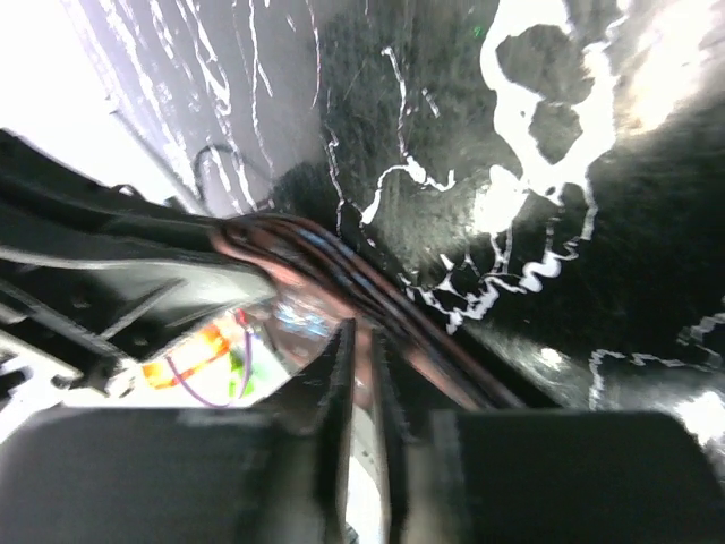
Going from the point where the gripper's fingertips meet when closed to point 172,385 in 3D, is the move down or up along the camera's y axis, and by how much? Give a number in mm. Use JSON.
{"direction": "down", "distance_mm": 169}

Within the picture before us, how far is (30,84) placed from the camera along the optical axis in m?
0.496

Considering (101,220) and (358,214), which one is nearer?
(358,214)

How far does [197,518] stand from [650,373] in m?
0.082

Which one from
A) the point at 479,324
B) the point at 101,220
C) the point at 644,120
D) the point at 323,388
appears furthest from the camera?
the point at 101,220

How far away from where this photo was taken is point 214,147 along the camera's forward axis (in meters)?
0.244

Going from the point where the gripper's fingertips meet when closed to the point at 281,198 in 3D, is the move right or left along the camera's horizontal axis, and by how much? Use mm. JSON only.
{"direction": "left", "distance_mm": 36}

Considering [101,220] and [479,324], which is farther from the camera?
[101,220]

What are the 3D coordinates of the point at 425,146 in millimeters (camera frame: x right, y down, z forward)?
(13, -30, 101)

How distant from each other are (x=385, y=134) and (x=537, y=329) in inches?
2.34

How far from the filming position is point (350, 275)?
6.14 inches

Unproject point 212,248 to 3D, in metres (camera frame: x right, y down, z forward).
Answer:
(-0.063, -0.011, 0.180)

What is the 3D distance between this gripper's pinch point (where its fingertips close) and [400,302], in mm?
17

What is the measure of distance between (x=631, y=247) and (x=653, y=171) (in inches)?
0.54

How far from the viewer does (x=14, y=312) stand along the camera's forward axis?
16.4 centimetres

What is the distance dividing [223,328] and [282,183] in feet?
2.025

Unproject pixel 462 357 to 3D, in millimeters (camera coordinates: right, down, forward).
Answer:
(29, 24, 133)

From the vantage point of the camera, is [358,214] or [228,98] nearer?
[358,214]

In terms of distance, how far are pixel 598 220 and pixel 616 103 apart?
0.064 feet

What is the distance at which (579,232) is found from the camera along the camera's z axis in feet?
0.259

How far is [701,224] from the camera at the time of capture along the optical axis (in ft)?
0.202

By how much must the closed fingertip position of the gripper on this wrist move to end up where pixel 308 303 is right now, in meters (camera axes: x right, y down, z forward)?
(-0.020, -0.009, 0.018)

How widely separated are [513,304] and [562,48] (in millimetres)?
57

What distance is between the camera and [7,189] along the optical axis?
0.165m

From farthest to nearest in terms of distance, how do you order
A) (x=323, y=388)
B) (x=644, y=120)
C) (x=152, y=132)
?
1. (x=152, y=132)
2. (x=323, y=388)
3. (x=644, y=120)

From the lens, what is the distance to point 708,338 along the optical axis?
69 mm

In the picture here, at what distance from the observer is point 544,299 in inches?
3.75
